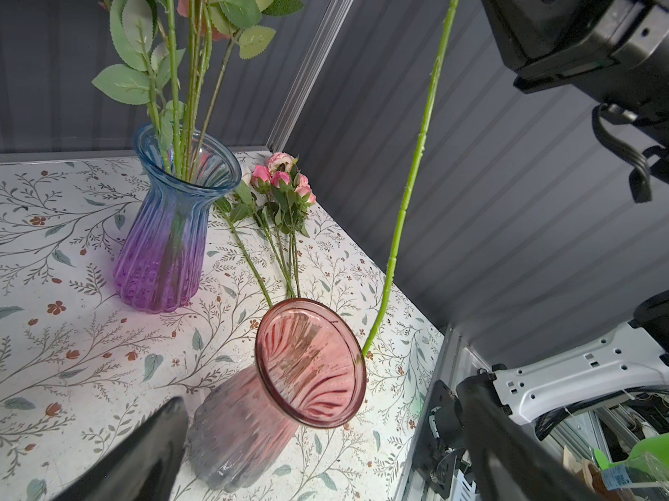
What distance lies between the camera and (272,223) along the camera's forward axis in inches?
25.30

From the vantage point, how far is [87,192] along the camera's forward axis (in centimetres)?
43.4

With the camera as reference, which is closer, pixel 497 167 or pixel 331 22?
pixel 497 167

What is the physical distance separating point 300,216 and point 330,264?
127 mm

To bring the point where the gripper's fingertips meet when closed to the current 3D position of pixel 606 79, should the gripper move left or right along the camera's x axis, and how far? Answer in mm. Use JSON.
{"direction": "right", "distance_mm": 156}

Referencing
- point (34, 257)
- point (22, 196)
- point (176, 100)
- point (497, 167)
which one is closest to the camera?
point (176, 100)

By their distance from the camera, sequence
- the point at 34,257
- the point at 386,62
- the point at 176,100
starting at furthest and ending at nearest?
the point at 386,62 → the point at 34,257 → the point at 176,100

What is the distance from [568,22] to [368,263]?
619 mm

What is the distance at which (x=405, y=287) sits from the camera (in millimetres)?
828

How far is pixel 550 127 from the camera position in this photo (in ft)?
1.882

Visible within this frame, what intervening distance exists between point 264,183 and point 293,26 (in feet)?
1.150

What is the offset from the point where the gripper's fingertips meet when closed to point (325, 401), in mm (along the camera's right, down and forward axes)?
(-3, 64, 136)

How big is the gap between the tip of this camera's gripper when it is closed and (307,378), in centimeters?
17.9

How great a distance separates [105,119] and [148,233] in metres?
0.347

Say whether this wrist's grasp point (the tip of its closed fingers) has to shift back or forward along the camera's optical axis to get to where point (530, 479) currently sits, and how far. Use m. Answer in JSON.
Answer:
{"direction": "back", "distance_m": 0.027}

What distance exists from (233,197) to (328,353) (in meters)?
0.472

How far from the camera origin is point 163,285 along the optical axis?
1.117ft

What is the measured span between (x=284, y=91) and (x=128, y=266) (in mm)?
643

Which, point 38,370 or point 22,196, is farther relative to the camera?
point 22,196

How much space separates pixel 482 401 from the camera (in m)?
0.090

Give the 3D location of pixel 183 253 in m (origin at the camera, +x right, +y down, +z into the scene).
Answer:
(-0.179, 0.003, 0.327)

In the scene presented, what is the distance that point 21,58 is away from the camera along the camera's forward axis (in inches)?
14.29

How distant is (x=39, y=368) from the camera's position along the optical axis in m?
0.282

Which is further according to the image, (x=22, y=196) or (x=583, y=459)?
(x=583, y=459)

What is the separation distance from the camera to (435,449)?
0.492 meters

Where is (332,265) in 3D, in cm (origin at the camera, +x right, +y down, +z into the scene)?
(-0.7, 3.3, 66.9)

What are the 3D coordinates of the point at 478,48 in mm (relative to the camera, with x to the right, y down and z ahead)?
(299, -392, 594)
